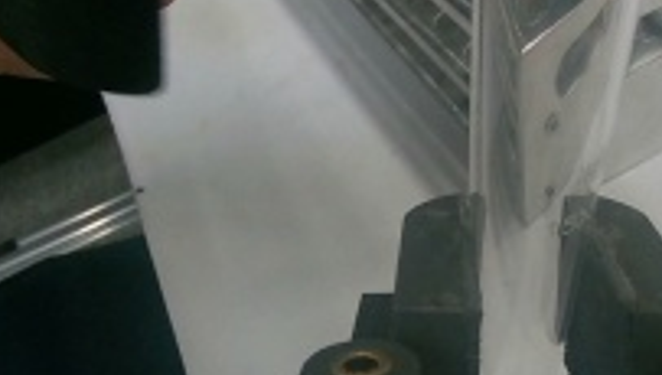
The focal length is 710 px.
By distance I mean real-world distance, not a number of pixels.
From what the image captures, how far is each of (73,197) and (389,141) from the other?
1.151 m

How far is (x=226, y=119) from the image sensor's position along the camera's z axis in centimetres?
33.1

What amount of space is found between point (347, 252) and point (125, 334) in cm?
11.1

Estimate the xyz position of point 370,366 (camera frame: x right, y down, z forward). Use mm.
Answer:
(4, 19, 75)

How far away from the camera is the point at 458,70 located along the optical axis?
0.778ft

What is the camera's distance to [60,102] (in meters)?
1.370

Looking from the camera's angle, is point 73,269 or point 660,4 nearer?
point 660,4

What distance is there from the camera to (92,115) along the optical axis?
141.4 centimetres

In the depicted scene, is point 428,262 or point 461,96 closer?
point 428,262

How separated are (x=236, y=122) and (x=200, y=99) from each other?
2.9 cm

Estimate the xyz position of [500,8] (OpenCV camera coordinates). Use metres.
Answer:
(0.017, -0.017, 0.069)

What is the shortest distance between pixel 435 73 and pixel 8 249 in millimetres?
1199

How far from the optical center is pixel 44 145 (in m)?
1.453

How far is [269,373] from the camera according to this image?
23.1 centimetres

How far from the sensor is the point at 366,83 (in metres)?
0.320

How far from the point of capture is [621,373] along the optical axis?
0.073m

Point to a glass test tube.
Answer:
[539,119]

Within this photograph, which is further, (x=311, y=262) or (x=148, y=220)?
(x=148, y=220)
